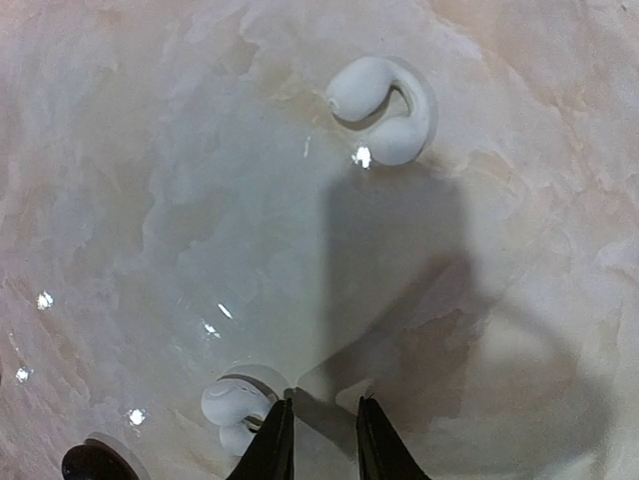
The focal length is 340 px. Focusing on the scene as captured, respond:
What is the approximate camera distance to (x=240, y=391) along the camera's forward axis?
0.098 metres

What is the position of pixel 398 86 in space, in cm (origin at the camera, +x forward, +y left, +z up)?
(8.0, -2.0, 3.9)

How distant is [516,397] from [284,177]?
9.7 centimetres

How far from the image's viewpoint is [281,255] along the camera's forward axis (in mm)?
94

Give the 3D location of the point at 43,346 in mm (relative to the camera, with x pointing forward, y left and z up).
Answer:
(120, 133, -51)

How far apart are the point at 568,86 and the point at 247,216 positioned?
0.102m

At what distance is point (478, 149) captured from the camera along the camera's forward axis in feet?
0.268

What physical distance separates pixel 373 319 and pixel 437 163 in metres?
0.045

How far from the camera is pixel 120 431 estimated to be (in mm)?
116

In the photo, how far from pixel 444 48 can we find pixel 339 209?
0.178 ft

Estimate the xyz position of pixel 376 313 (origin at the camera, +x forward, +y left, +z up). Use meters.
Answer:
(0.091, -0.015, -0.020)

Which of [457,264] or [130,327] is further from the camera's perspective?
[130,327]

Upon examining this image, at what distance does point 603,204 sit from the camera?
0.250 ft

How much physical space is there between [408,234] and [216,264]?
56 millimetres

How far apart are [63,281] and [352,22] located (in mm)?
142

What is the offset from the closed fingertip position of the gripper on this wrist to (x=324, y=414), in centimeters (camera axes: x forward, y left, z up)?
(0.4, 0.0, -0.2)

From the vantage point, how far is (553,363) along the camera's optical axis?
0.275 feet

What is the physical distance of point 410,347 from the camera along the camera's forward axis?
91 mm

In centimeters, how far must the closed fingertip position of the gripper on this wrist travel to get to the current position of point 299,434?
1.6

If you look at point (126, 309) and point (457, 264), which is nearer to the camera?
point (457, 264)

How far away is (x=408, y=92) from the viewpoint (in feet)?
0.257

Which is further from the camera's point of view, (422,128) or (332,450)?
(332,450)

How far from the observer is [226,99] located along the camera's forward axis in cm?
9.1

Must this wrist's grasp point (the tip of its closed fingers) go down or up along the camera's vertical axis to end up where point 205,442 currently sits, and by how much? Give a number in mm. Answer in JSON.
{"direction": "down", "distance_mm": 24}

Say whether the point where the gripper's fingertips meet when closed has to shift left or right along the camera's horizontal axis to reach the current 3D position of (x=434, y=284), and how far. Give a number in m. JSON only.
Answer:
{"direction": "right", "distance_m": 0.029}
